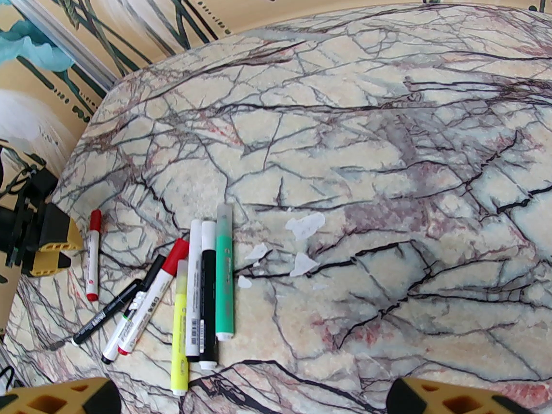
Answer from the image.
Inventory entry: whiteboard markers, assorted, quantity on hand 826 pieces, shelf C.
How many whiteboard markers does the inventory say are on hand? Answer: 826 pieces
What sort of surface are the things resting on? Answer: A marble-patterned tabletop
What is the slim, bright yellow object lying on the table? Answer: It looks like a yellow marker or highlighter.
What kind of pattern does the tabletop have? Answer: It has a marble-like pattern of dark, branching veins over a pale cream background.
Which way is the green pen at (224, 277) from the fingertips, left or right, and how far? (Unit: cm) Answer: 3.1 cm left
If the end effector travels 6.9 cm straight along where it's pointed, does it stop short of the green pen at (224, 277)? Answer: Yes
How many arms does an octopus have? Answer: An octopus has eight arms.
